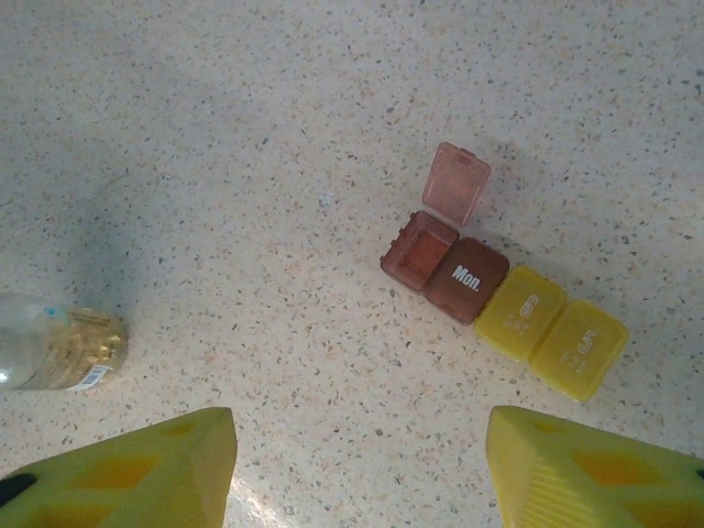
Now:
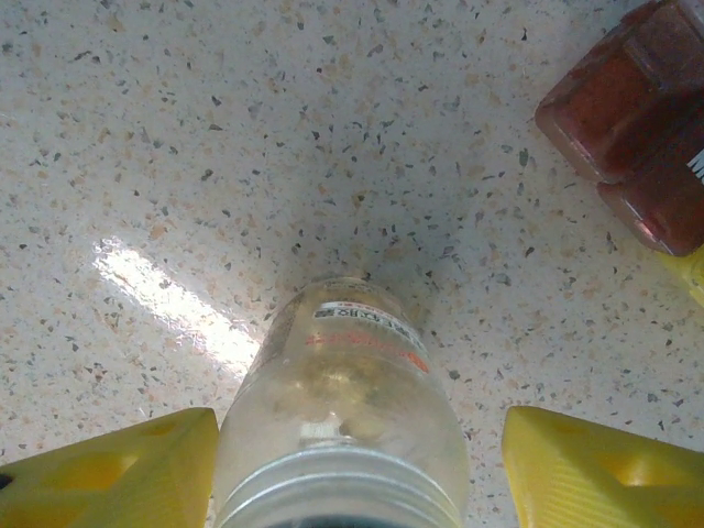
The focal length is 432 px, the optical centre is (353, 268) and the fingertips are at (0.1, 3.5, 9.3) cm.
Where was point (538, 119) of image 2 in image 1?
[389, 270]
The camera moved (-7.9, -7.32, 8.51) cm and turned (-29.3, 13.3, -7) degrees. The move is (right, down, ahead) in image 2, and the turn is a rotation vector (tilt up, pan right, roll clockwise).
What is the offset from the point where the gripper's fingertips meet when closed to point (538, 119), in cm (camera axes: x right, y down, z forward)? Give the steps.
Same point in image 1: (389, 270)
Lens distortion: small
Corrected for the turn = (389, 270) rotated by (29.3, -13.3, 7) degrees = (299, 25)
Disparity in x = 299 − 538 = -239 px
Pixels from centre = 299 − 353 = -54 px
Depth = (focal length × move right − pixels from centre × move ahead) ÷ disparity = (432 × (-7.9) − (-54) × 8.51) ÷ (-239) = (-3412.8 − (-459.54)) ÷ (-239) = -2953.26 ÷ (-239) = 12.4 cm
Right of the camera = (x − centre x) × depth ÷ focal length = (538 − 353) × 12.4 ÷ 432 = 5.3 cm
Down from the camera = (y − centre y) × depth ÷ focal length = (119 − 268) × 12.4 ÷ 432 = -4.3 cm
From the fingertips = (right, down, depth) − fingertips = (5.3, -4.3, 12.4) − (0.1, 3.5, 9.3) = (5.2, -7.8, 3.1) cm
Would the fingertips close on that exact spot? no
